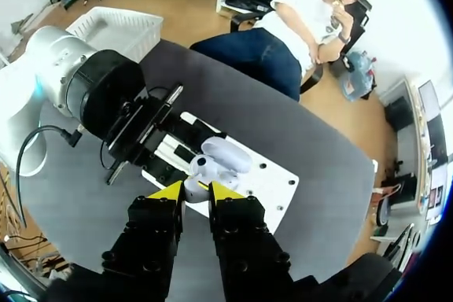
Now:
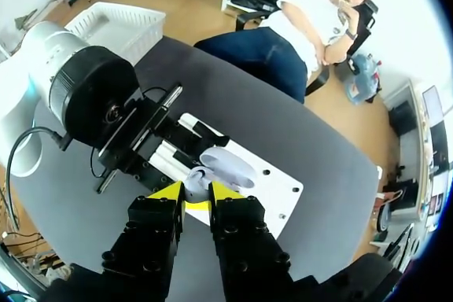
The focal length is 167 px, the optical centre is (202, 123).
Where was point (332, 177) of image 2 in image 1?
[327, 170]
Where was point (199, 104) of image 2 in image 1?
[198, 103]
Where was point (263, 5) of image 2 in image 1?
[258, 6]
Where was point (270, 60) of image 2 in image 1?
[264, 59]
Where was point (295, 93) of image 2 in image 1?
[290, 92]
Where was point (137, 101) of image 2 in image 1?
[143, 99]
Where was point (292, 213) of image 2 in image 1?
[290, 205]
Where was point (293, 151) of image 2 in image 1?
[288, 145]
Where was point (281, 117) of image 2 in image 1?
[276, 114]
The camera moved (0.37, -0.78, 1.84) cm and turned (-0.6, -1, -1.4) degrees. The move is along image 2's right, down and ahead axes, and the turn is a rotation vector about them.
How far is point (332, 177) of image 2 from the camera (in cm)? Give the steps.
Same point in image 1: (327, 170)
Lens distortion: too large to triangulate
Depth by eye ≈ 30.2 cm
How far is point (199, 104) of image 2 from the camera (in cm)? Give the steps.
Same point in image 1: (198, 103)
Lens distortion: small
With the camera's turn undone = (198, 103) rotated by (0.6, 1, 1.4) degrees = (201, 101)
Disparity in y = 101 − 104 = -3 px, too small to triangulate
Depth by eye ≈ 34.9 cm
